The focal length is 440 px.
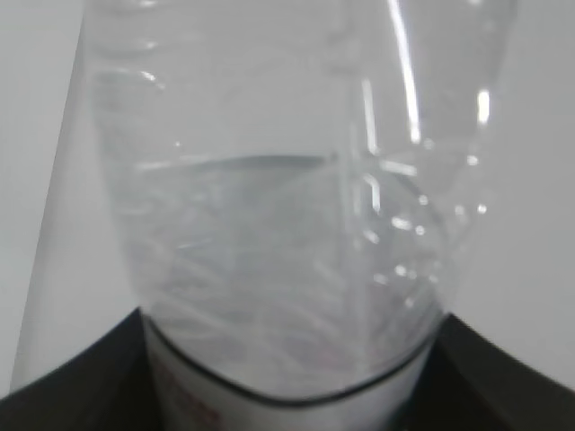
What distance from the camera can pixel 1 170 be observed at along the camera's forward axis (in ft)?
0.857
